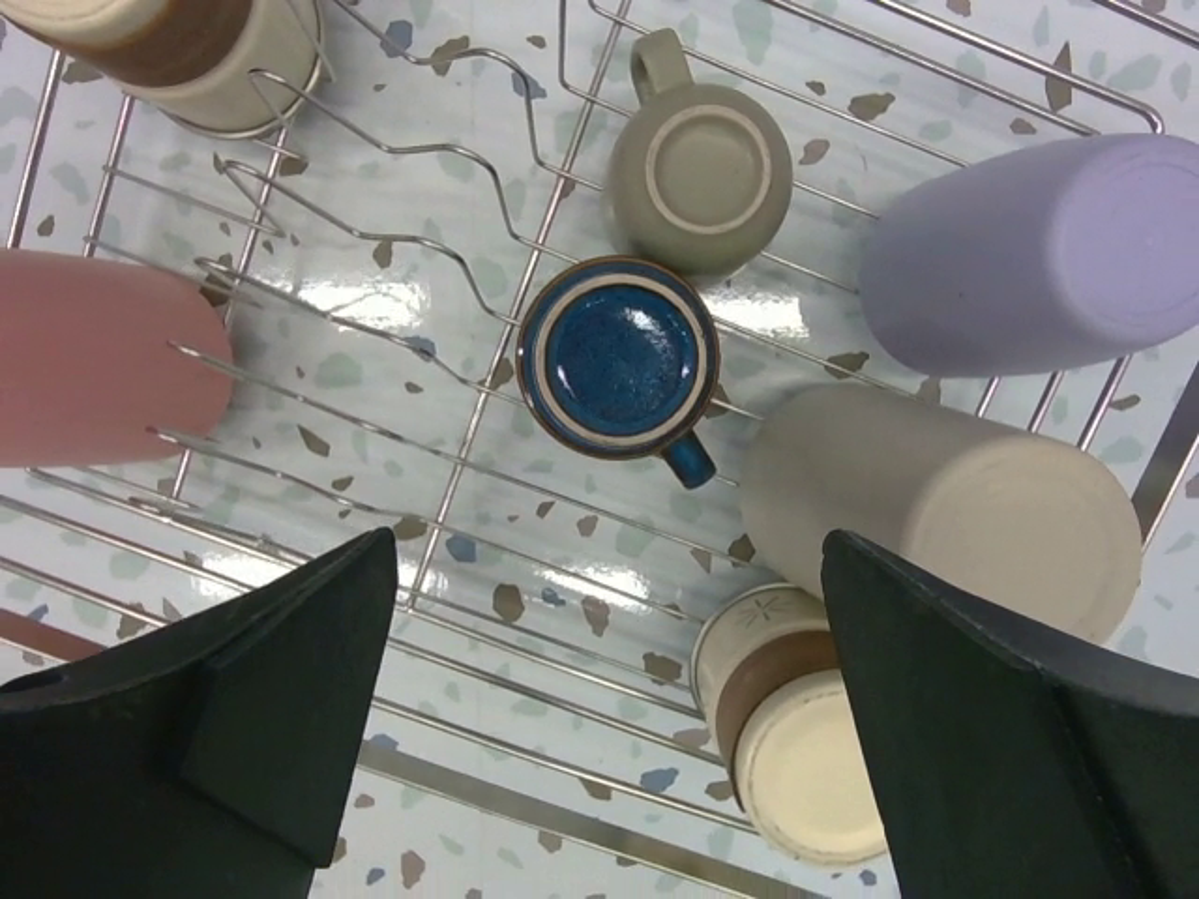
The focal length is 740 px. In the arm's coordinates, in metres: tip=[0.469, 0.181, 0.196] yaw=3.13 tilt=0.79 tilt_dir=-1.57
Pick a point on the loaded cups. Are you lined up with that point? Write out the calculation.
Loaded cups: pixel (1012, 244)
Where the gripper would land if it went straight down: (617, 464)
Offset right in the picture ≈ 0.107 m
Offset up in the picture ≈ 0.072 m
Picture right, in the arm's axes = (cos(yaw), sin(yaw)) = (cos(3.13), sin(3.13)) = (-1.000, 0.012)
Picture up, in the arm's axes = (-sin(yaw), cos(yaw)) = (-0.012, -1.000)
Move = offset right · picture right + offset up · picture up = 0.107 · (-1.000, 0.012) + 0.072 · (-0.012, -1.000) = (-0.108, -0.071) m
New position = tip + move = (0.469, 0.181) + (-0.108, -0.071) = (0.361, 0.110) m
Length of the move = √((-0.108)² + (-0.071)²) = 0.129 m
Lined up (within 0.02 m)? 0.129 ≥ 0.02, so no
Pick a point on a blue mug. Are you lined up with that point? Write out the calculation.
Blue mug: pixel (619, 356)
Where the gripper would land if it went straight down: (617, 464)
Offset right in the picture ≈ 0.002 m
Offset up in the picture ≈ 0.042 m
Picture right, in the arm's axes = (cos(yaw), sin(yaw)) = (cos(3.13), sin(3.13)) = (-1.000, 0.012)
Picture up, in the arm's axes = (-sin(yaw), cos(yaw)) = (-0.012, -1.000)
Move = offset right · picture right + offset up · picture up = 0.002 · (-1.000, 0.012) + 0.042 · (-0.012, -1.000) = (-0.003, -0.042) m
New position = tip + move = (0.469, 0.181) + (-0.003, -0.042) = (0.466, 0.139) m
Length of the move = √((-0.003)² + (-0.042)²) = 0.042 m
Lined up (within 0.02 m)? 0.042 ≥ 0.02, so no
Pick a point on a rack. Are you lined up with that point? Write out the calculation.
Rack: pixel (469, 178)
Where the gripper would land if it went straight down: (617, 464)
Offset right in the picture ≈ -0.062 m
Offset up in the picture ≈ 0.122 m
Picture right, in the arm's axes = (cos(yaw), sin(yaw)) = (cos(3.13), sin(3.13)) = (-1.000, 0.012)
Picture up, in the arm's axes = (-sin(yaw), cos(yaw)) = (-0.012, -1.000)
Move = offset right · picture right + offset up · picture up = -0.062 · (-1.000, 0.012) + 0.122 · (-0.012, -1.000) = (0.061, -0.123) m
New position = tip + move = (0.469, 0.181) + (0.061, -0.123) = (0.530, 0.058) m
Length of the move = √(0.061² + (-0.123)²) = 0.137 m
Lined up (within 0.02 m)? 0.137 ≥ 0.02, so no
